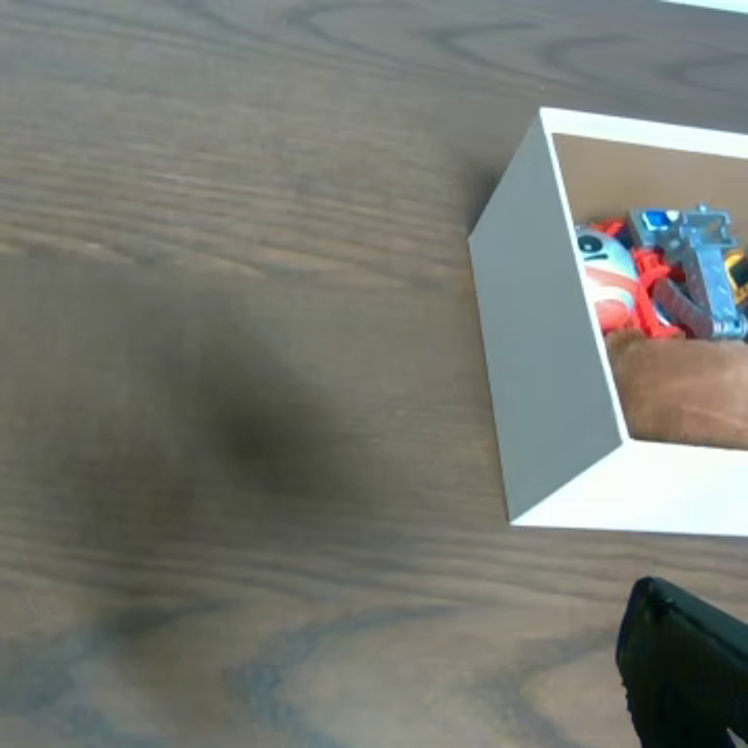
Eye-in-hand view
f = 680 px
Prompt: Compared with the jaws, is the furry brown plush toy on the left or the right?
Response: right

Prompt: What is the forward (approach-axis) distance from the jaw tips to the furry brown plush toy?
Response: 179 millimetres

